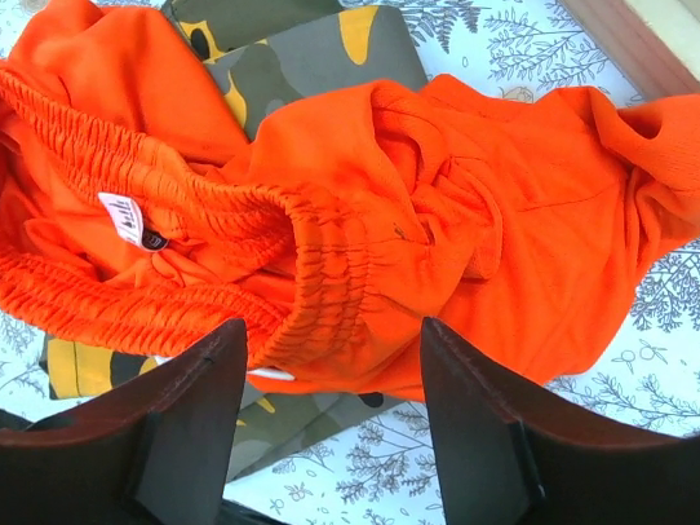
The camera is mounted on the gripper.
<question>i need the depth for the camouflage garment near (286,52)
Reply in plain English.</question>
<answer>Roughly 296 mm.</answer>
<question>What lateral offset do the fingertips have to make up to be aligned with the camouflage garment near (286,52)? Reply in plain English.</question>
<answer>For the camouflage garment near (286,52): 30 mm to the left.</answer>
